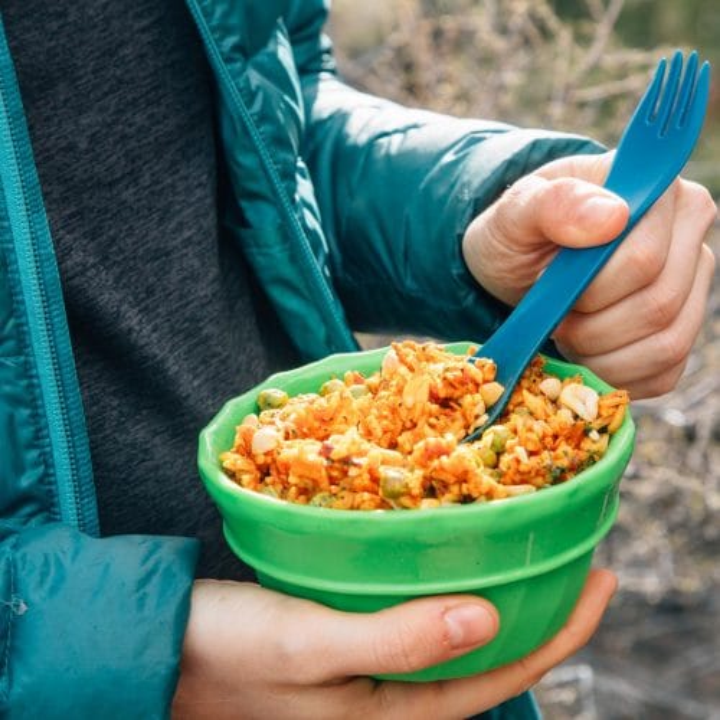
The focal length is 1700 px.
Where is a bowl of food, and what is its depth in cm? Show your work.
Location: (424, 488)
Edge pixels: (199, 467), (614, 501)
Apparent size = √((614 − 199)² + (501 − 467)²) = 416 px
Real size ≈ 13.2 cm
Distance = focal length × real size / apparent size = 1700 × 13.2 / 416 = 53.9 cm
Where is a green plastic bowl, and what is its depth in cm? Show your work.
Location: (424, 542)
Edge pixels: (208, 490), (588, 563)
Apparent size = √((588 − 208)² + (563 − 490)²) = 387 px
Real size ≈ 11.9 cm
Distance = focal length × real size / apparent size = 1700 × 11.9 / 387 = 52.3 cm
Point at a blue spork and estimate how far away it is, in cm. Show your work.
Location: (627, 179)
Edge pixels: (465, 438), (707, 64)
Apparent size = √((707 − 465)² + (438 − 64)²) = 445 px
Real size ≈ 15.5 cm
Distance = focal length × real size / apparent size = 1700 × 15.5 / 445 = 59.2 cm
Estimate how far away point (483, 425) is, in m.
0.575
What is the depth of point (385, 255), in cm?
70.2
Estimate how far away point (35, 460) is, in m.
0.565
